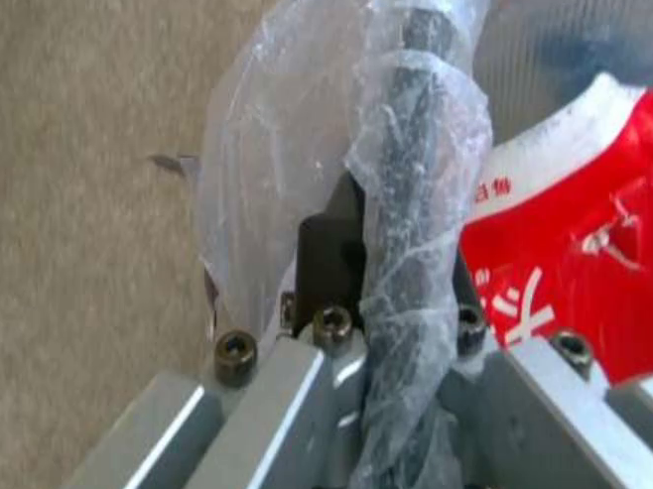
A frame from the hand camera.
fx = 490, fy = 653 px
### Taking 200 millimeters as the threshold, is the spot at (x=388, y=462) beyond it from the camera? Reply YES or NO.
NO

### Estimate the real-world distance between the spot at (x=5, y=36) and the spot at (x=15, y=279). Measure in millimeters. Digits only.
174

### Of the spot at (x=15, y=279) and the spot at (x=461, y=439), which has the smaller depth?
spot at (x=461, y=439)

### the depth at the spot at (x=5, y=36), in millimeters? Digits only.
428

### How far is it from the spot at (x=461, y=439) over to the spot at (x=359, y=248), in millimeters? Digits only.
38

